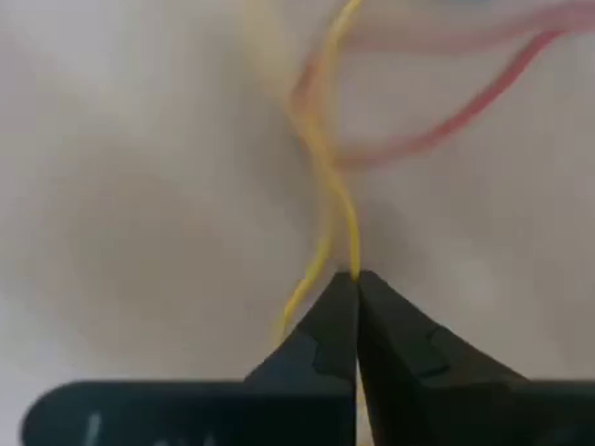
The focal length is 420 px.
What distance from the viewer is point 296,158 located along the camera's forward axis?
0.10 meters

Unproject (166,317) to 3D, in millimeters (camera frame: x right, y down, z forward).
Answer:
(-33, 24, 107)

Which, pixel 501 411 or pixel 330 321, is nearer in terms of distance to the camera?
pixel 501 411

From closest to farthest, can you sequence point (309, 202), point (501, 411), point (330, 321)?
point (501, 411), point (330, 321), point (309, 202)

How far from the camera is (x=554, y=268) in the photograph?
10.8 cm

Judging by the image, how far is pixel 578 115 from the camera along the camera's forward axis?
9.6 centimetres

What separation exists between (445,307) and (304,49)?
73 millimetres

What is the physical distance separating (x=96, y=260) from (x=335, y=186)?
0.196ft

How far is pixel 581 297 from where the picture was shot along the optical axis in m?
0.11

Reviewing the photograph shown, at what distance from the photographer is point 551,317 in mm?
113

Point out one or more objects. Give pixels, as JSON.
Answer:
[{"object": "yellow band", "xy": [331, 184]}]

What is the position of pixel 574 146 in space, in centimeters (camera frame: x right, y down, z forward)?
(6.6, -1.8, 9.8)

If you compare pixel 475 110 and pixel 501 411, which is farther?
pixel 475 110

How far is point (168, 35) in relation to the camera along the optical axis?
86 mm

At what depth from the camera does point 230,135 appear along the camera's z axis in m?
0.09

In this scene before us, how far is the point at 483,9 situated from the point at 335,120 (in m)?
0.04

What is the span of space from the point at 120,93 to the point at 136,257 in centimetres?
3.8

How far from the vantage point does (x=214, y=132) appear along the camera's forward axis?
0.09 meters
